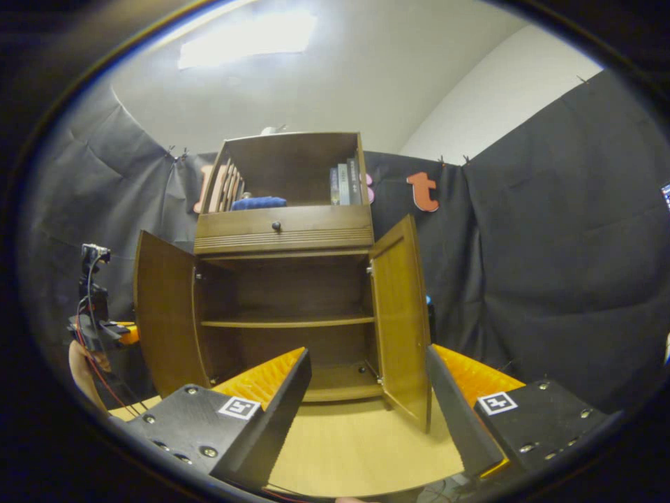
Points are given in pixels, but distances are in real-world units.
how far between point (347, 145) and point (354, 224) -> The distance separating point (347, 145) and point (354, 224) is roughly 51.4 centimetres.
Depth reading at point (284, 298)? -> From where the picture was taken, point (284, 298) is about 91.4 centimetres away.
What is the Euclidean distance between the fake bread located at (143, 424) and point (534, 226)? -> I can't find the fake bread in this picture.
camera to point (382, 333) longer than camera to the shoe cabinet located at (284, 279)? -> nope
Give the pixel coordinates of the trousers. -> I don't see the trousers anywhere in the frame.
